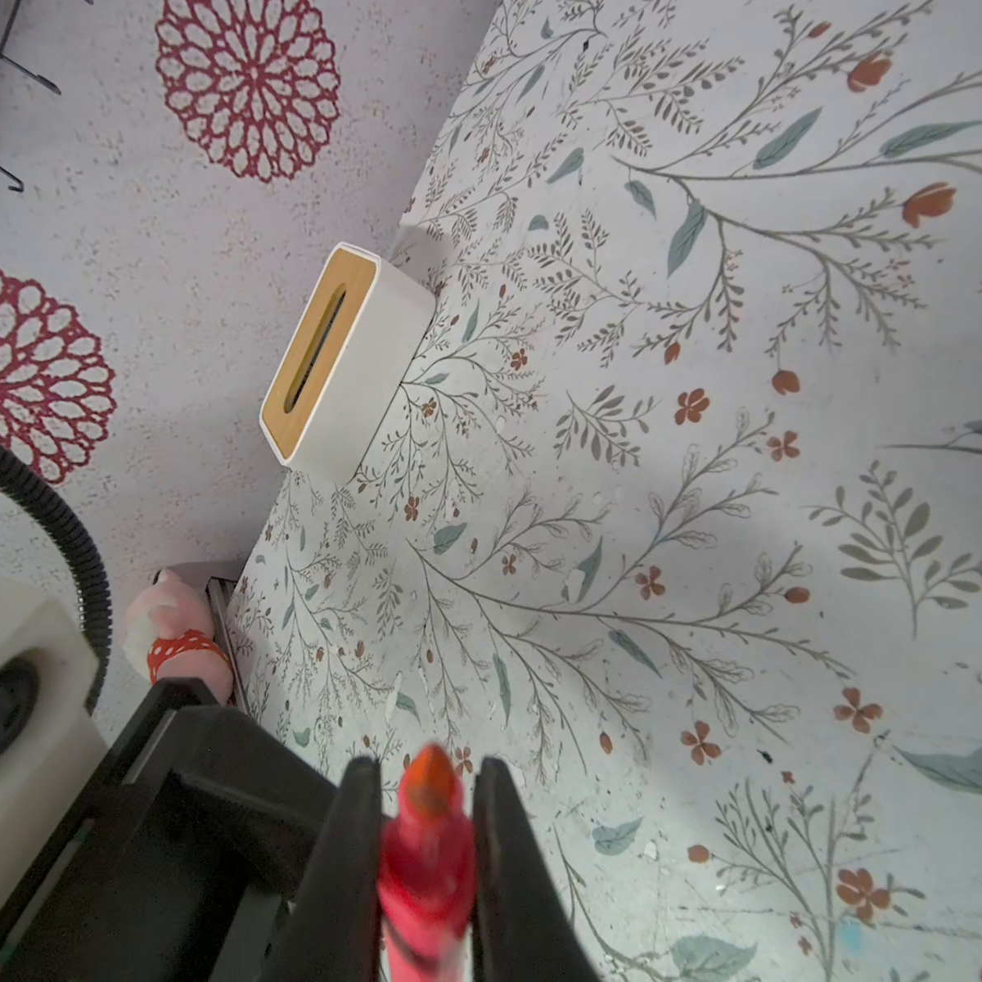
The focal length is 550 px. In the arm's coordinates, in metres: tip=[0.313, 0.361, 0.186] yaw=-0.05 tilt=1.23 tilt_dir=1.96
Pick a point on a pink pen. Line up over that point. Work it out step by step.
Pink pen: at (426, 847)
Spot straight below the gripper: (423, 790)
Gap right in the image ≈ 0.017 m
Gap up in the image ≈ -0.007 m
Image right, in the arm's axes = (cos(yaw), sin(yaw)) = (cos(-0.05), sin(-0.05)) = (0.999, -0.050)
Image up, in the arm's axes = (-sin(yaw), cos(yaw)) = (0.050, 0.999)
Move = gap right × image right + gap up × image up = 0.017 × (0.999, -0.050) + (-0.007) × (0.050, 0.999) = (0.017, -0.008) m
Target = tip + move = (0.313, 0.361) + (0.017, -0.008) = (0.330, 0.353) m
Distance to move = √(0.017² + (-0.008)²) = 0.019 m
Lined up before the move (within 0.02 m)? 0.019 < 0.02, so yes
